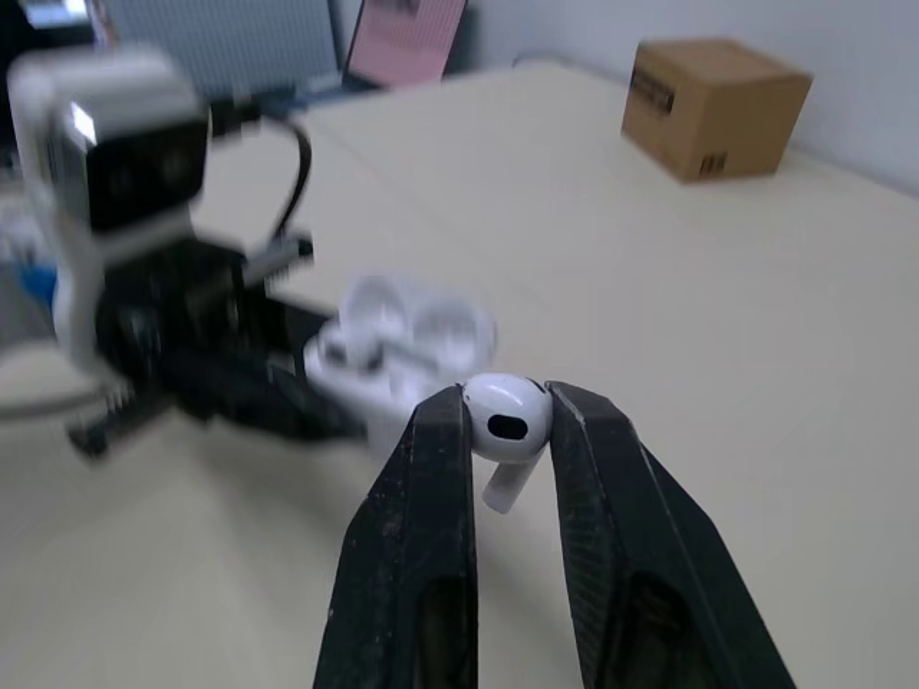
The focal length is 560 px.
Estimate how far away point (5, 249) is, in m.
0.209
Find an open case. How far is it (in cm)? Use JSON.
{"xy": [395, 352], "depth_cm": 16.6}
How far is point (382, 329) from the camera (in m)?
0.169
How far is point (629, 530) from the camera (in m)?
0.063
